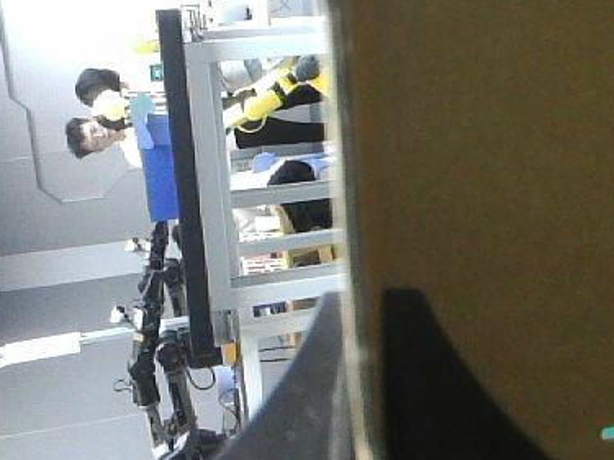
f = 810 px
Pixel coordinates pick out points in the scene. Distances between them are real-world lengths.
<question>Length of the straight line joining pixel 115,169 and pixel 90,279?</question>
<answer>67 cm</answer>
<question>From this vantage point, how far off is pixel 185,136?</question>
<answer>147 cm</answer>
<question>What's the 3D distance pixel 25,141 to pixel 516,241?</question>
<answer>480 cm</answer>
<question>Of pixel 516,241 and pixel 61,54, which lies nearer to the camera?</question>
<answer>pixel 516,241</answer>
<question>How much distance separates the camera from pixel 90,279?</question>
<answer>493 cm</answer>
